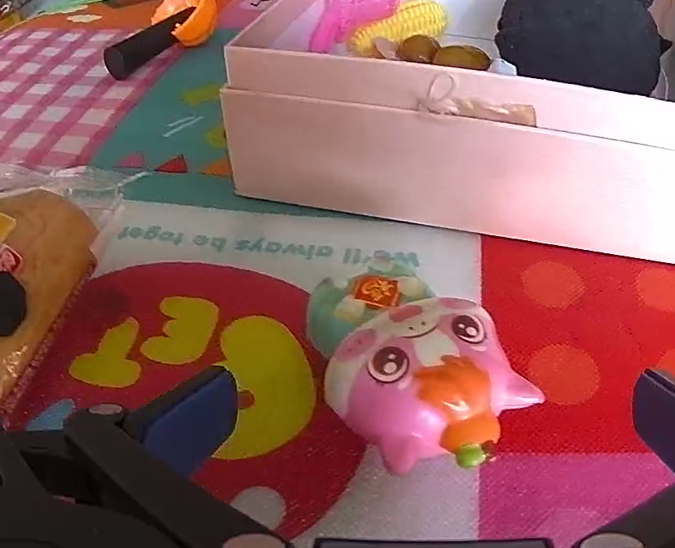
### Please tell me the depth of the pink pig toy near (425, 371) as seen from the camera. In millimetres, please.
approx. 131 millimetres

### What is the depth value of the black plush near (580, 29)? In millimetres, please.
approx. 251 millimetres

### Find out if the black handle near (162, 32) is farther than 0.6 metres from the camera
no

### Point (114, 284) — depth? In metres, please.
approx. 0.22 metres

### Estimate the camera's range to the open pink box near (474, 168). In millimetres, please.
approx. 211 millimetres

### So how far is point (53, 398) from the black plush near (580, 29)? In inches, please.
approx. 11 inches

